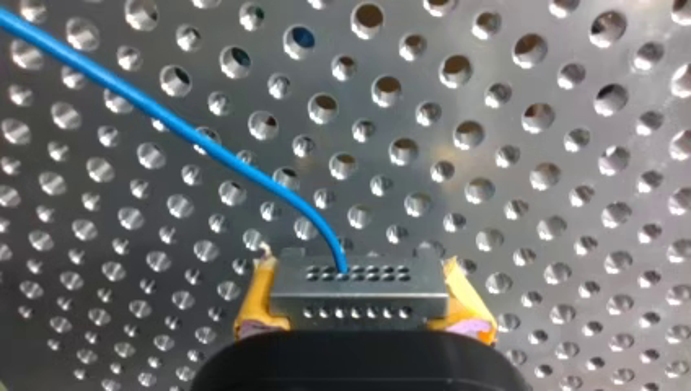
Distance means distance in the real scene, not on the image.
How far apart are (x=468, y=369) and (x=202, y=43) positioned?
0.11 meters

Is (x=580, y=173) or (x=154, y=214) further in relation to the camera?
(x=154, y=214)

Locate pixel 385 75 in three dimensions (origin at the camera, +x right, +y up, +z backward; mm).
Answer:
(11, 39, -142)

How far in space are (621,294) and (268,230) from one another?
129mm

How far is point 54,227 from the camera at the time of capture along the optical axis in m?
0.18

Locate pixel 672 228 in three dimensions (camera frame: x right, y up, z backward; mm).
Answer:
(106, -6, -161)

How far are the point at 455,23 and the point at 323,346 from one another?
3.75 inches

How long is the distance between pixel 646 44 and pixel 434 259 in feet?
0.27

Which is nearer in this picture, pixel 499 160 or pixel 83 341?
pixel 499 160

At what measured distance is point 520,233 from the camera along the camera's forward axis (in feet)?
0.55

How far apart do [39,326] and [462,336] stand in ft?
0.66

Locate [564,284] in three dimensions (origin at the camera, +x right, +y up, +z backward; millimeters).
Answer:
(78, -27, -177)

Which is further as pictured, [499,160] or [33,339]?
[33,339]

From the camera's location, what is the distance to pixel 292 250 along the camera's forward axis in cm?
13.1

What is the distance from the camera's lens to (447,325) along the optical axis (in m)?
0.11

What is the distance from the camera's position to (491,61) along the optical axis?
0.14 m

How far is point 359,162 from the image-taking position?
157mm

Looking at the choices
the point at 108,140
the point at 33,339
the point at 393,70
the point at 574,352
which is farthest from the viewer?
the point at 33,339

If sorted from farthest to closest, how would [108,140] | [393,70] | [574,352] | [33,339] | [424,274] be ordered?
[33,339], [574,352], [108,140], [393,70], [424,274]

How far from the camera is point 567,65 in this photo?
140mm

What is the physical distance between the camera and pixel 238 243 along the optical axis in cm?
17.9

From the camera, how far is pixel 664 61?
0.13 m

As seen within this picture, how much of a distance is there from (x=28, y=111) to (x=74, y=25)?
36mm
